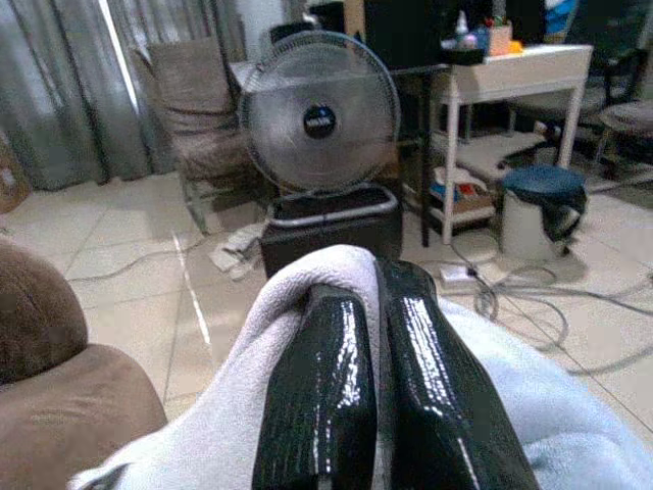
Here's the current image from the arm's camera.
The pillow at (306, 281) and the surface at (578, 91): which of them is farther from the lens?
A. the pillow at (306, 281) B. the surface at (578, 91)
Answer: B
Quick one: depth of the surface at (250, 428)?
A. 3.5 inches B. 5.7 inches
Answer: A
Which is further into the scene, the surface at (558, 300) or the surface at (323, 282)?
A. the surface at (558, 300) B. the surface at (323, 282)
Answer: A
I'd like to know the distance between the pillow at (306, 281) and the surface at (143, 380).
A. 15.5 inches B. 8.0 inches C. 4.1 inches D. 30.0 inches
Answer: D
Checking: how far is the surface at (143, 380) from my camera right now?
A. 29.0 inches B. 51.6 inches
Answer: A
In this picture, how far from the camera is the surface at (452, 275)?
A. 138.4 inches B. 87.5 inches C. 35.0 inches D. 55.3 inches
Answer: D
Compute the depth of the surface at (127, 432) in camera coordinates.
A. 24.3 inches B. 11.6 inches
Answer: A
